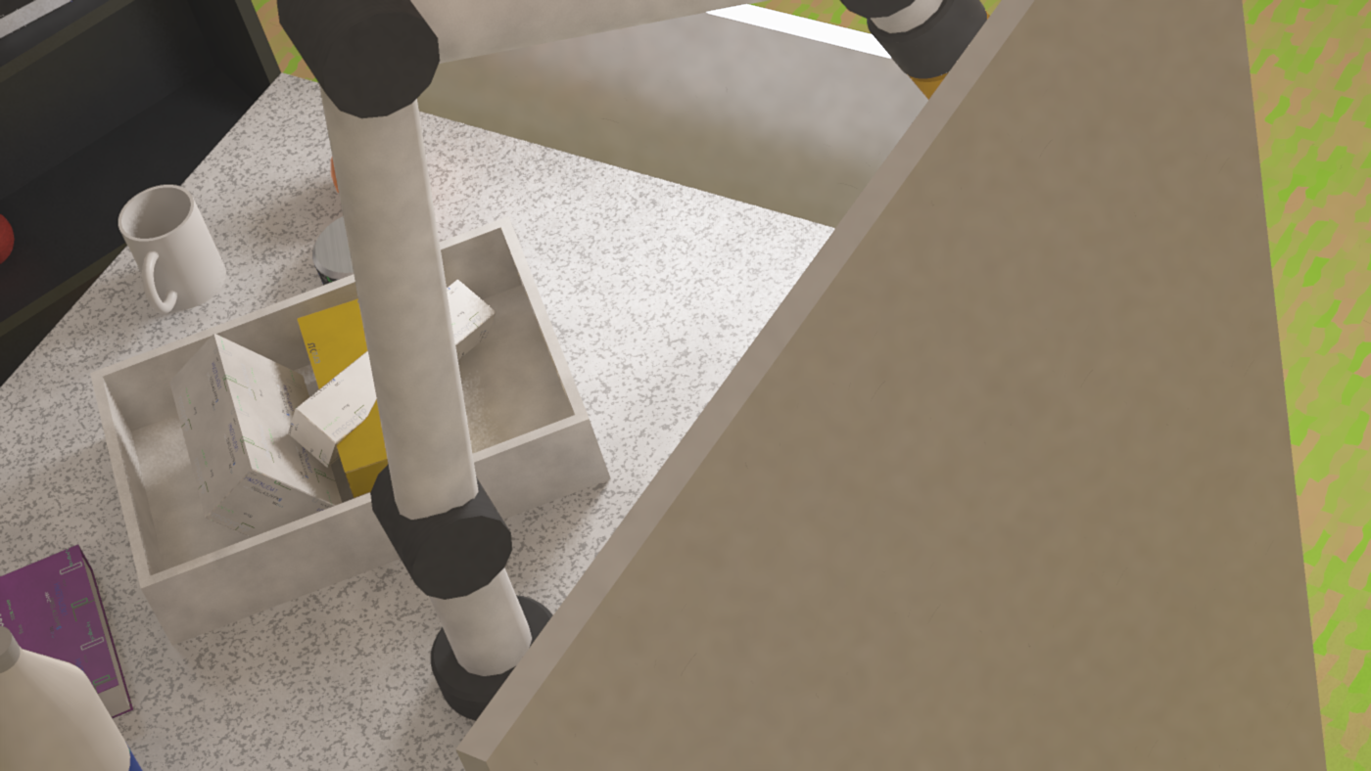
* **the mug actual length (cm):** 11
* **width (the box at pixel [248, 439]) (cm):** 9
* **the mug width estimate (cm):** 7
